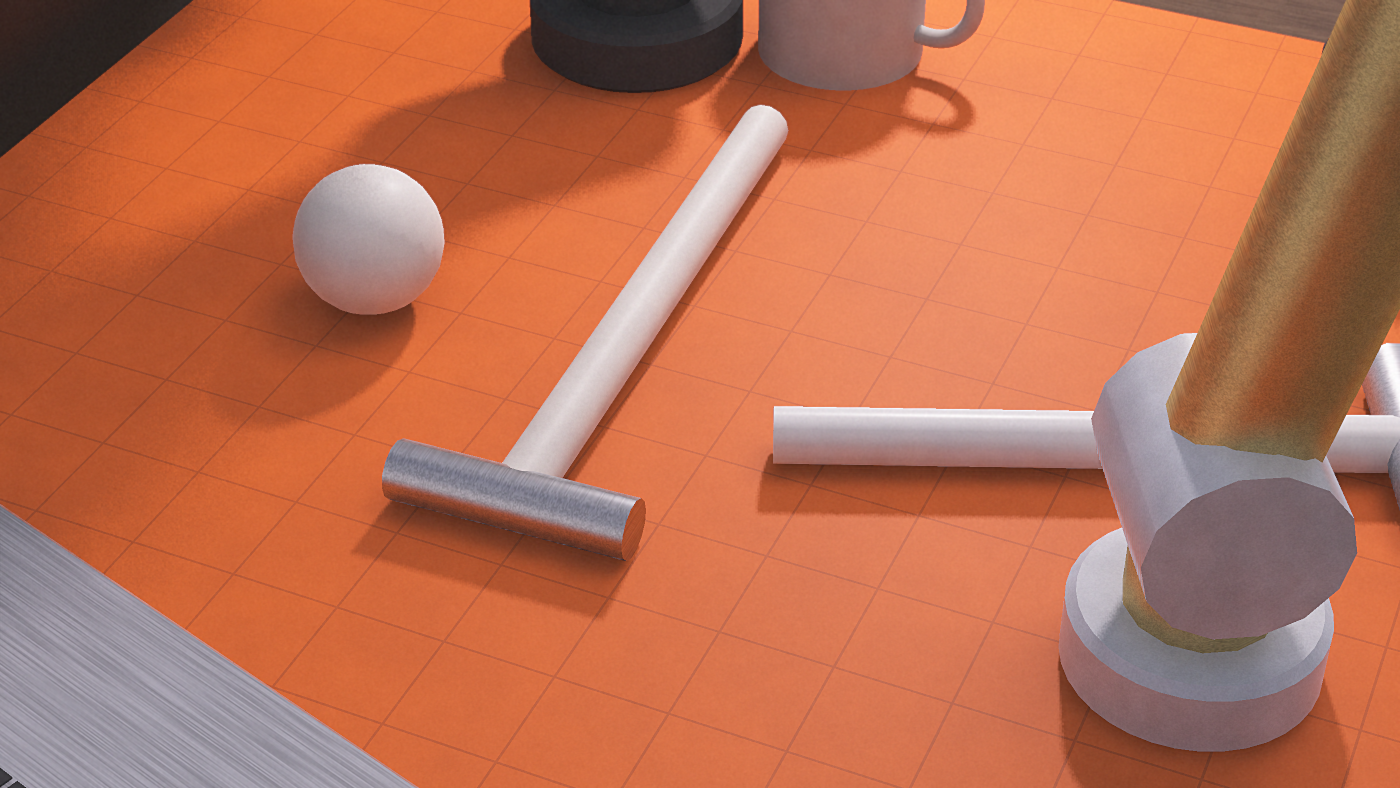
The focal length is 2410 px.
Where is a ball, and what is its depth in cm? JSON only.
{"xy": [368, 239], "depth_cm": 109.5}
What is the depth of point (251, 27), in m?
1.355
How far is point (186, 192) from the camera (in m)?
1.225
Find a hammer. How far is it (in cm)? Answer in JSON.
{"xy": [592, 382], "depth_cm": 106.3}
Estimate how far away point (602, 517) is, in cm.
99.3
